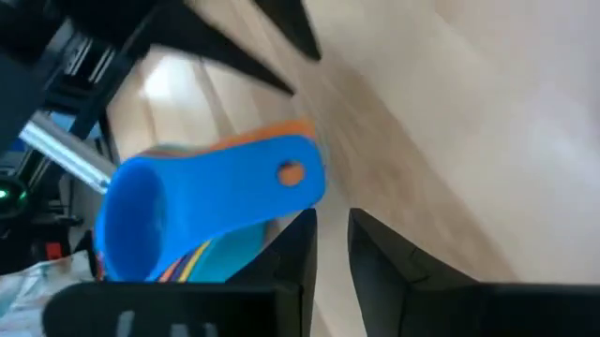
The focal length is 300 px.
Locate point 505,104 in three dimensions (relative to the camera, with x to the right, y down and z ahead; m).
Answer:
(0.081, -0.027, 0.122)

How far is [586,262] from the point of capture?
0.342 ft

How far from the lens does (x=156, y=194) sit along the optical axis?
166 mm

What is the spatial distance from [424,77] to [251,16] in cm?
13.6

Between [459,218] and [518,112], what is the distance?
0.05 meters

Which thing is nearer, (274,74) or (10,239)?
(274,74)

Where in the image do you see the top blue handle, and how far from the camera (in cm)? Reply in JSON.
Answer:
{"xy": [305, 187], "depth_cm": 11.9}

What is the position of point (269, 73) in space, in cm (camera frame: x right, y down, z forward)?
(-1.7, -4.7, 14.7)

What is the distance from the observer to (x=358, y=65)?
16.2cm

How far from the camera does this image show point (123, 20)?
104 mm

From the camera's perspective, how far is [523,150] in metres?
0.12

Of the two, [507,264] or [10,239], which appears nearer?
[507,264]

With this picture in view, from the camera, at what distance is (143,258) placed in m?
0.16

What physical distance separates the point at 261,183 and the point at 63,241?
247.5cm

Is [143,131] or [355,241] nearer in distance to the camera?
[355,241]

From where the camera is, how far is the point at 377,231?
84mm

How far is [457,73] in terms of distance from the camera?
13.4 centimetres

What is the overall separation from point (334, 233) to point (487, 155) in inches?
3.15
